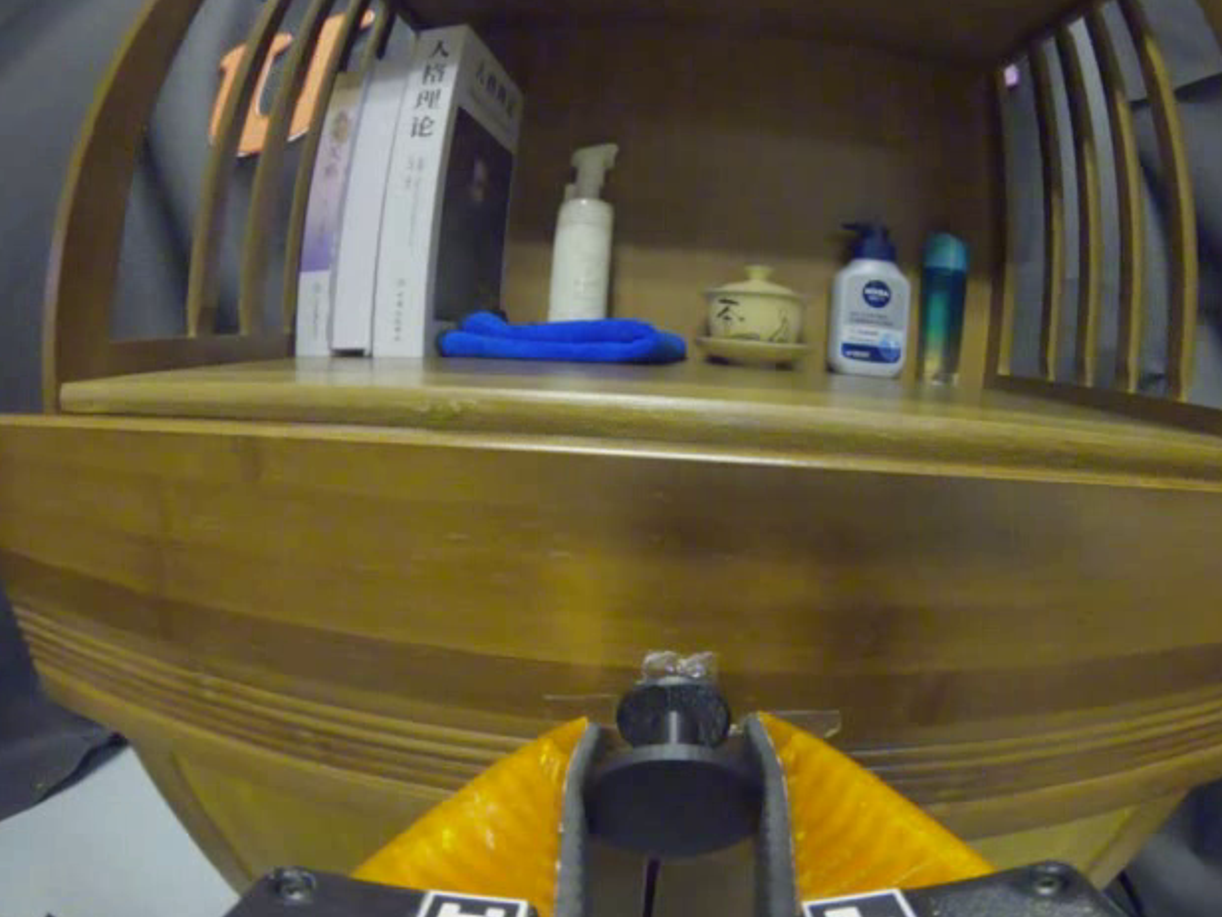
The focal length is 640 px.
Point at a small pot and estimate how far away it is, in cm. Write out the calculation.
Pixel: (756, 312)
Endpoints: (705, 303), (802, 303)
Size in the image = 802 − 705 = 97 px
Real size ≈ 6.8 cm
Depth = focal length × real size ÷ size in the image = 640 × 6.8 ÷ 97 = 44.9 cm
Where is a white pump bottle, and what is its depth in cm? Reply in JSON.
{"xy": [580, 247], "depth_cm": 44.3}
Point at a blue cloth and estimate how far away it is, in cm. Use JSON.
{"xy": [580, 342], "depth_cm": 37.0}
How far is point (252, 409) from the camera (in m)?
0.16
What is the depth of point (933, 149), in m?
0.46
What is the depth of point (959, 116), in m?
0.45
